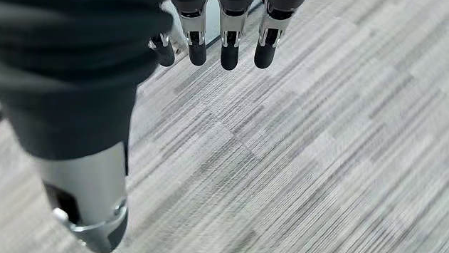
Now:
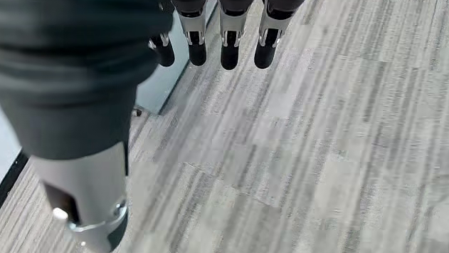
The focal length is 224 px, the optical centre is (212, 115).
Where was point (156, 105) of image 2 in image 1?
hidden
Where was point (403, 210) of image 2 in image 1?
[368, 200]
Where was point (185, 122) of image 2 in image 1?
[210, 68]
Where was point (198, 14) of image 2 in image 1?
on the gripper
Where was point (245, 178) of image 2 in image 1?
[241, 128]
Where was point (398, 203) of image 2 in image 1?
[367, 193]
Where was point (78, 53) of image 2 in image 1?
on the gripper
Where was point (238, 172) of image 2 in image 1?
[237, 122]
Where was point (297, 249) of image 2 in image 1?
[259, 196]
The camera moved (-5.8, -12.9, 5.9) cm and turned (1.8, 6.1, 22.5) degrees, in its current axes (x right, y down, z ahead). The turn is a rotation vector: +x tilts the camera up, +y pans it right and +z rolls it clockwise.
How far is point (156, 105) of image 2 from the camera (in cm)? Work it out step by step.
In image 1: hidden, so can't triangulate
Depth ≈ 70.6 cm
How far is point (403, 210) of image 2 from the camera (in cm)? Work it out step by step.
In image 1: (368, 200)
Lens distortion: small
Corrected for the turn = (368, 200) rotated by (-1.8, -6.1, -22.5) degrees = (356, 144)
Parallax in y = 144 − 210 = -66 px
Pixels from centre = 144 − 115 = 29 px
Depth = (focal length × move down − pixels from centre × move ahead) / parallax = (224 × (-12.9) − 29 × 5.9) / (-66) = (-2889.6 − 171.1) / (-66) = -3060.7 / (-66) = 46.4 cm
